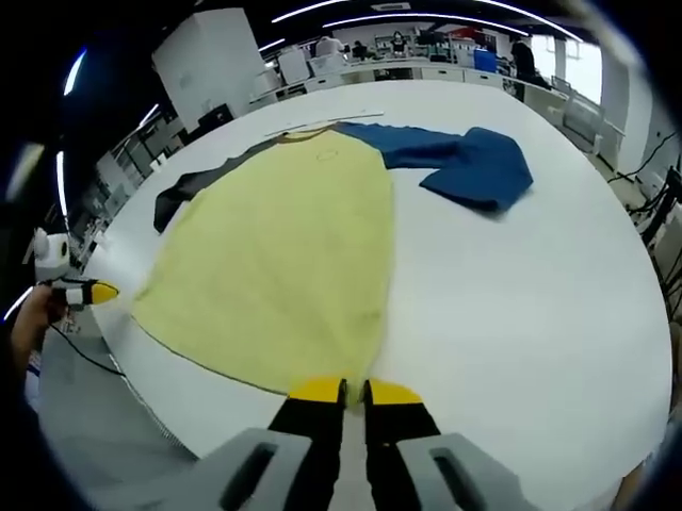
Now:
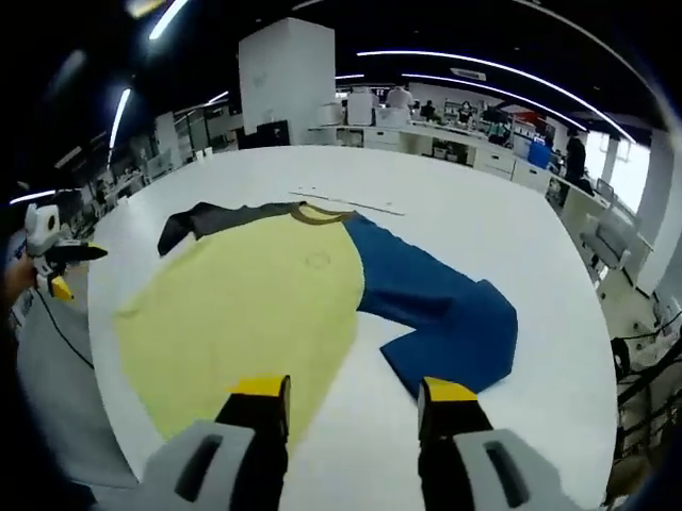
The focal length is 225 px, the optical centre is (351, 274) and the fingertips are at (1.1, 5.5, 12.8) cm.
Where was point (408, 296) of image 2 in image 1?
[419, 148]
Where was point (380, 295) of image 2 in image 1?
[397, 153]
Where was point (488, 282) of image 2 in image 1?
[479, 127]
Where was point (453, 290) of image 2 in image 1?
[453, 140]
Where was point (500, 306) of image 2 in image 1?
[499, 138]
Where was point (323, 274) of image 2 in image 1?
[337, 160]
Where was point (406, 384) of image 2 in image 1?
[457, 201]
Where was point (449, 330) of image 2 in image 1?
[467, 161]
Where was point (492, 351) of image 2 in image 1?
[510, 166]
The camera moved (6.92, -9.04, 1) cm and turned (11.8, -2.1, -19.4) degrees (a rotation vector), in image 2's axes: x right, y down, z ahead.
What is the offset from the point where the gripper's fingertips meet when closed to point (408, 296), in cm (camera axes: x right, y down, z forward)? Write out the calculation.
Same point in image 1: (419, 148)
Lens distortion: too large to triangulate
Depth by eye ≈ 24.3 cm
Right of the camera ≈ 6.4 cm
Down from the camera ≈ 2.4 cm
Offset = (right, down, depth) − fingertips = (6.4, 2.4, 24.3) − (1.1, 5.5, 12.8) = (5.3, -3.1, 11.5) cm
Between the fingers? no
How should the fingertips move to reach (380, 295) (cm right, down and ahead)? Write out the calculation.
Same point in image 1: (397, 153)
Lens distortion: too large to triangulate
Depth by eye ≈ 24.9 cm
Right of the camera = (x − centre x) × depth / focal length = (380 − 351) × 24.9 / 225 = 3.2 cm
Down from the camera = (y − centre y) × depth / focal length = (295 − 274) × 24.9 / 225 = 2.3 cm
Offset = (right, down, depth) − fingertips = (3.2, 2.3, 24.9) − (1.1, 5.5, 12.8) = (2.1, -3.2, 12.1) cm
Between the fingers? no
